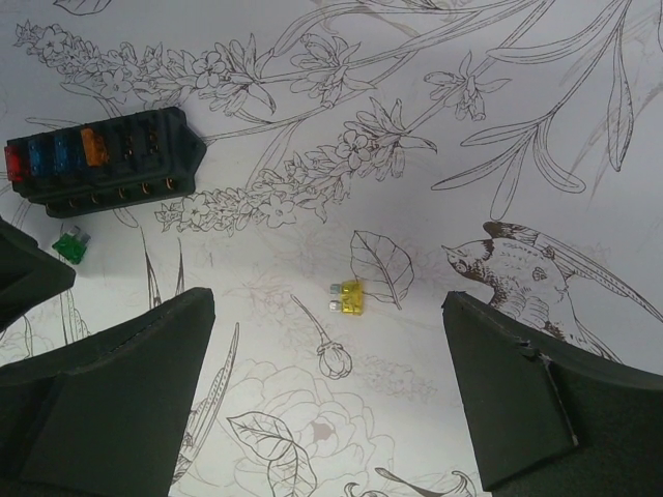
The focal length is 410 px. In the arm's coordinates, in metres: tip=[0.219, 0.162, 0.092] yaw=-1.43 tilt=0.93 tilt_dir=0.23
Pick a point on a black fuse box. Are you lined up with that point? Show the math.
Black fuse box: pixel (141, 157)
Going straight down, the gripper lands at: (343, 289)
Offset right in the image ~ -0.104 m
Offset up in the image ~ 0.071 m
Image right, in the arm's axes = (cos(yaw), sin(yaw)) = (cos(-1.43), sin(-1.43)) = (0.140, -0.990)
Image up, in the arm's axes = (-sin(yaw), cos(yaw)) = (0.990, 0.140)
Move = offset right * image right + offset up * image up = -0.104 * (0.140, -0.990) + 0.071 * (0.990, 0.140) = (0.056, 0.113) m
Goal = tip + move = (0.219, 0.162) + (0.056, 0.113) = (0.275, 0.275) m
Distance to move = sqrt(0.056**2 + 0.113**2) = 0.126 m
Lined up (within 0.02 m)? 0.126 >= 0.02, so no
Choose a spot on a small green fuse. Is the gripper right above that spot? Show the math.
Small green fuse: pixel (73, 243)
Going straight down, the gripper lands at: (343, 289)
Offset right in the image ~ -0.167 m
Offset up in the image ~ 0.028 m
Image right, in the arm's axes = (cos(yaw), sin(yaw)) = (cos(-1.43), sin(-1.43)) = (0.140, -0.990)
Image up, in the arm's axes = (-sin(yaw), cos(yaw)) = (0.990, 0.140)
Move = offset right * image right + offset up * image up = -0.167 * (0.140, -0.990) + 0.028 * (0.990, 0.140) = (0.004, 0.169) m
Goal = tip + move = (0.219, 0.162) + (0.004, 0.169) = (0.223, 0.331) m
Distance to move = sqrt(0.004**2 + 0.169**2) = 0.169 m
Lined up (within 0.02 m)? 0.169 >= 0.02, so no
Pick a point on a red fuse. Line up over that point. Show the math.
Red fuse: pixel (17, 173)
Going straight down, the gripper lands at: (343, 289)
Offset right in the image ~ -0.175 m
Offset up in the image ~ 0.064 m
Image right, in the arm's axes = (cos(yaw), sin(yaw)) = (cos(-1.43), sin(-1.43)) = (0.140, -0.990)
Image up, in the arm's axes = (-sin(yaw), cos(yaw)) = (0.990, 0.140)
Move = offset right * image right + offset up * image up = -0.175 * (0.140, -0.990) + 0.064 * (0.990, 0.140) = (0.039, 0.182) m
Goal = tip + move = (0.219, 0.162) + (0.039, 0.182) = (0.258, 0.344) m
Distance to move = sqrt(0.039**2 + 0.182**2) = 0.186 m
Lined up already (within 0.02 m)? 0.186 >= 0.02, so no
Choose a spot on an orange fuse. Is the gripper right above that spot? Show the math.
Orange fuse: pixel (93, 140)
Going straight down, the gripper lands at: (343, 289)
Offset right in the image ~ -0.129 m
Offset up in the image ~ 0.081 m
Image right, in the arm's axes = (cos(yaw), sin(yaw)) = (cos(-1.43), sin(-1.43)) = (0.140, -0.990)
Image up, in the arm's axes = (-sin(yaw), cos(yaw)) = (0.990, 0.140)
Move = offset right * image right + offset up * image up = -0.129 * (0.140, -0.990) + 0.081 * (0.990, 0.140) = (0.062, 0.139) m
Goal = tip + move = (0.219, 0.162) + (0.062, 0.139) = (0.281, 0.301) m
Distance to move = sqrt(0.062**2 + 0.139**2) = 0.152 m
Lined up (within 0.02 m)? 0.152 >= 0.02, so no
